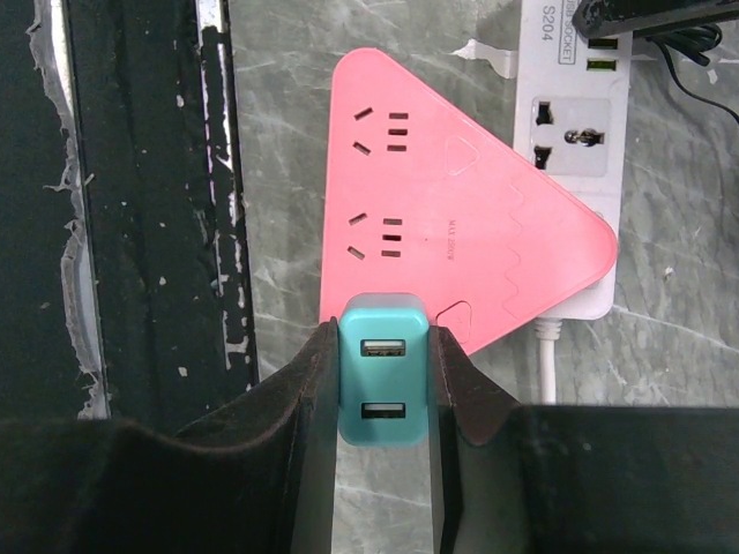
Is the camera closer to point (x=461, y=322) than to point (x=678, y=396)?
yes

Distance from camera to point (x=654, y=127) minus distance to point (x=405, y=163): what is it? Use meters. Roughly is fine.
0.06

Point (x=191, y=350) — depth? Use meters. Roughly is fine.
0.23

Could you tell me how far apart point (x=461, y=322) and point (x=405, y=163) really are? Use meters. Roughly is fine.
0.07

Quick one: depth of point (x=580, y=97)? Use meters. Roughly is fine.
0.21

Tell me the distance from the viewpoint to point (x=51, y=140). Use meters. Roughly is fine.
0.21

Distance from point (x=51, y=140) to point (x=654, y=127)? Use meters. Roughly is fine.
0.29

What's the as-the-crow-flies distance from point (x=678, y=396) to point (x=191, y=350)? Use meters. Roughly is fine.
0.26

